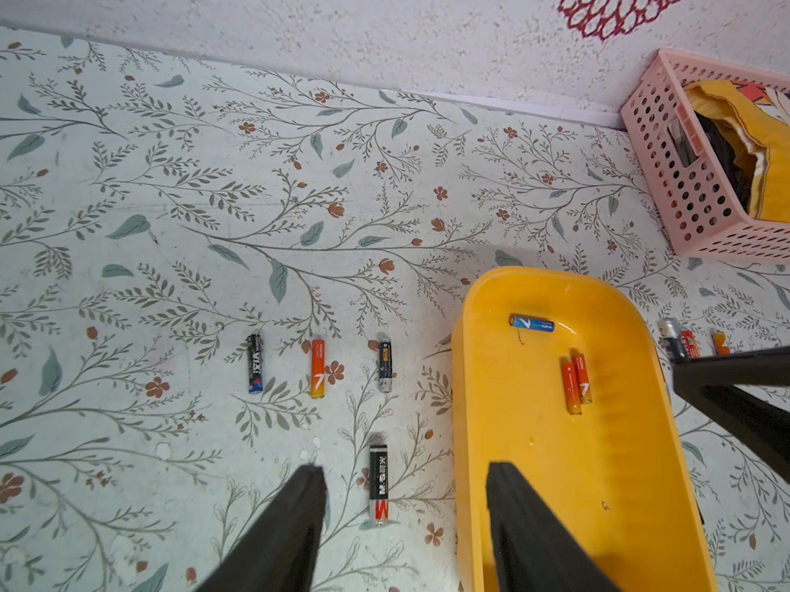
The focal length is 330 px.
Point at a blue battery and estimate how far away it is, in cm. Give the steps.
Pixel: (518, 321)
Opposite edges: (509, 320), (554, 327)
Size in pixels = √((554 − 509)² + (327 − 320)²) = 46 px
Real size ≈ 4.4 cm
Depth = focal length × real size ÷ size in pixels = 330 × 4.4 ÷ 46 = 31.6 cm
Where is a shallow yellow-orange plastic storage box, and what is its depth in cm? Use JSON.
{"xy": [603, 465], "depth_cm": 28.4}
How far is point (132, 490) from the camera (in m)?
0.218
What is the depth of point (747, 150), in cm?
35.7
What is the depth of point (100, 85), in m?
0.325
